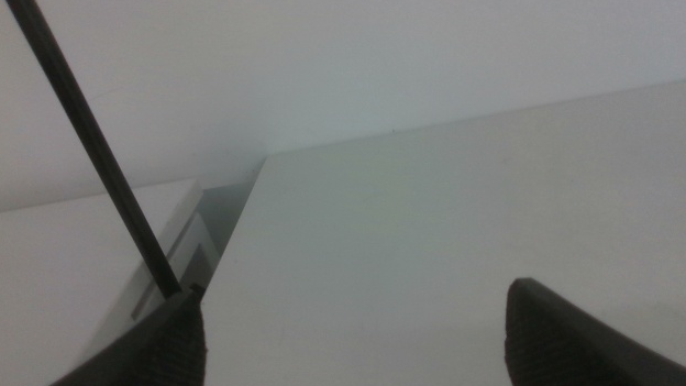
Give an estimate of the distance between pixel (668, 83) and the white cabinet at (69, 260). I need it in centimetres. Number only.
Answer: 71.2
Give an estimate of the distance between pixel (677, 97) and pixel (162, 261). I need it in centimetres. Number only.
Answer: 57.4
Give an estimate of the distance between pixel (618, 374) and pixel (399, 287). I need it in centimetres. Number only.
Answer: 31.6
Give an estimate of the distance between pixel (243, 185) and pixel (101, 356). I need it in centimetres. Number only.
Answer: 64.2
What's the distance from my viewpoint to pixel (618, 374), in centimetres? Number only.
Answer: 7.5
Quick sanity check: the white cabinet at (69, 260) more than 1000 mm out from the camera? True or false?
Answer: false
